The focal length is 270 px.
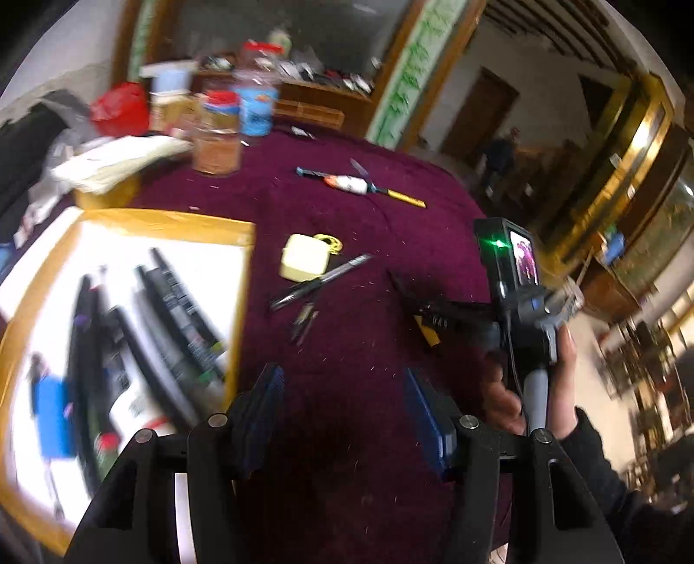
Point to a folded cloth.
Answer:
(112, 161)

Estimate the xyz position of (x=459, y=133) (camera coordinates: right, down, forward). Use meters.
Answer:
(2.024, -2.881, 3.672)

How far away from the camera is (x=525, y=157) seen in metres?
2.353

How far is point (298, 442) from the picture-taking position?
0.181 m

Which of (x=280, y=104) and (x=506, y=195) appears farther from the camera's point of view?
(x=506, y=195)

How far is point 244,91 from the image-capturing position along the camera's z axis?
372mm

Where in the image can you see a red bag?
(119, 108)

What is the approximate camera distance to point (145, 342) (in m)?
0.172

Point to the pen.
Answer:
(427, 330)

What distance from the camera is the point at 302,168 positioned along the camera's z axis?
0.440 metres

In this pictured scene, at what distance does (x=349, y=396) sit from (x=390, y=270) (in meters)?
0.183

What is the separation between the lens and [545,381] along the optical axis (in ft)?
0.521

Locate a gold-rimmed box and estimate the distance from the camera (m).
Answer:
[181,221], 0.238 m

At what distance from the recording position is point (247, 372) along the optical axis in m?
0.204

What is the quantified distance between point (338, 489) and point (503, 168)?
3470 millimetres

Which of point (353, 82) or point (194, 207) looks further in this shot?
point (353, 82)

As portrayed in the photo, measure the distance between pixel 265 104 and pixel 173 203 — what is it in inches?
11.54

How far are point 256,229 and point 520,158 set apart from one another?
344.0cm

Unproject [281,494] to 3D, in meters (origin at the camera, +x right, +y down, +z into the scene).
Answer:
(-0.044, 0.141, 0.150)

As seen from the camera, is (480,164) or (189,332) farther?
(480,164)

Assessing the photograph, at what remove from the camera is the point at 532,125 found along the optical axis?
123.27 inches
